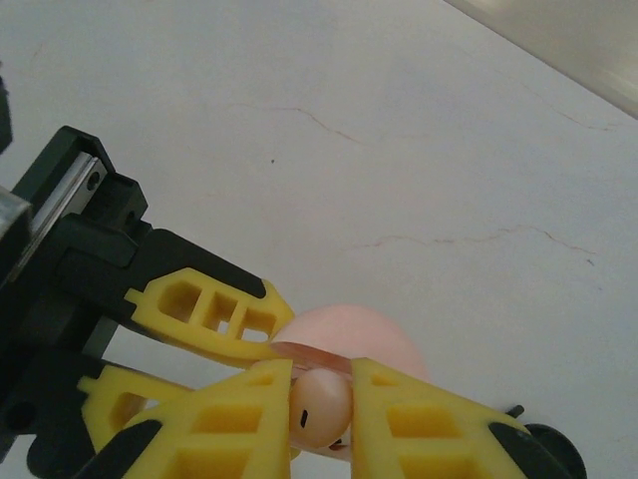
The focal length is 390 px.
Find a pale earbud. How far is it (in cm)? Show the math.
Pixel: (320, 393)
Edges: (320, 369), (320, 446)
Span in pixels = 446 - 369 = 77 px
Physical span ≈ 1.6 cm
Distance from the camera = focal length · physical span / span in pixels = 390 · 1.6 / 77 = 8.1 cm
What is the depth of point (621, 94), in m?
0.468
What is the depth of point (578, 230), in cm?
35.5
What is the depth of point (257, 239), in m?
0.303
